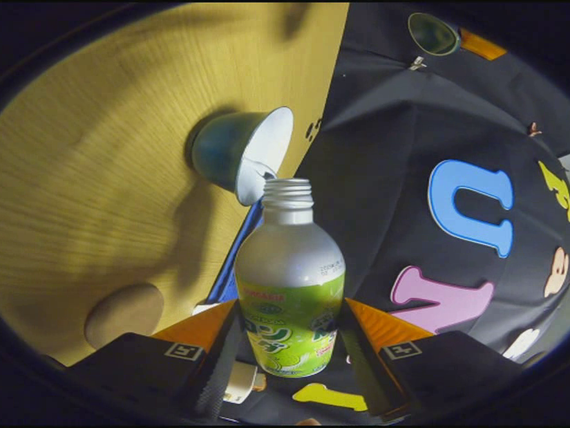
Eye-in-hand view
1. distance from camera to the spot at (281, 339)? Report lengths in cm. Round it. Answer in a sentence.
The range from the camera to the spot at (281, 339) is 10 centimetres.
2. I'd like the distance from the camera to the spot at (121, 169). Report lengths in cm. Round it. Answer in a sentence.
The depth of the spot at (121, 169) is 8 centimetres.
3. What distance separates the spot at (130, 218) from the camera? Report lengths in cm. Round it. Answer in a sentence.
The depth of the spot at (130, 218) is 10 centimetres.
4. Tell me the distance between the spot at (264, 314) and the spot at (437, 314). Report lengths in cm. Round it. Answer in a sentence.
Measured point to point, the spot at (264, 314) and the spot at (437, 314) are 46 centimetres apart.
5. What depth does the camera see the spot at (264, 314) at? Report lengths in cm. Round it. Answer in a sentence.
The spot at (264, 314) lies at roughly 10 centimetres from the camera.
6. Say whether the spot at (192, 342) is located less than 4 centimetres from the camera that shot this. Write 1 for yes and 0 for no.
0
